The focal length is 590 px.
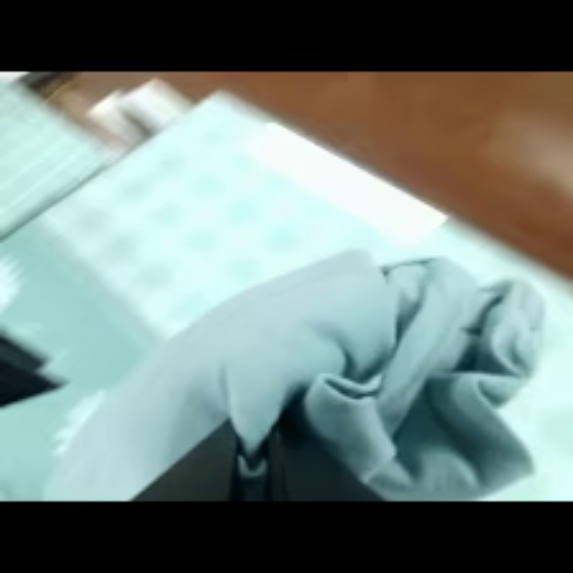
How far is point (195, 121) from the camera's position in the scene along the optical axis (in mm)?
931

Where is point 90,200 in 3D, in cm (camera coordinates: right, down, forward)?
(-23.7, -17.7, 88.0)

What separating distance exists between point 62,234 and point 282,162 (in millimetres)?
336

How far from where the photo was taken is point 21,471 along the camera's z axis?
2.137ft

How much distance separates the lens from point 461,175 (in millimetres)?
768

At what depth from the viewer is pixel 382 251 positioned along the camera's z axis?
733 mm

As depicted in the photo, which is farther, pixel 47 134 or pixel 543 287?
pixel 47 134

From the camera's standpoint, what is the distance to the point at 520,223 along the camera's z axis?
28.15 inches

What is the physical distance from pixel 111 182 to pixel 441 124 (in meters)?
0.49

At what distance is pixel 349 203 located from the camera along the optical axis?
783mm

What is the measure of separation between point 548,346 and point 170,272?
1.516 feet

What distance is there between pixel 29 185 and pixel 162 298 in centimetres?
33.0

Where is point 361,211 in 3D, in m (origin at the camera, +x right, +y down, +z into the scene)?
(0.149, -0.142, 0.772)

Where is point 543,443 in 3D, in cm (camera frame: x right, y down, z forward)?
(28.4, 12.1, 56.7)

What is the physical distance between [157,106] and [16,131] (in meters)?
0.25

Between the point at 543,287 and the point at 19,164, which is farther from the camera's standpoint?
the point at 19,164

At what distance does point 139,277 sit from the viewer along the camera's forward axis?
789 mm

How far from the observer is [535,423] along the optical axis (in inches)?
22.79

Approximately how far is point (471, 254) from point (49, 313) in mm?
542

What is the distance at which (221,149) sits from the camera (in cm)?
88.6
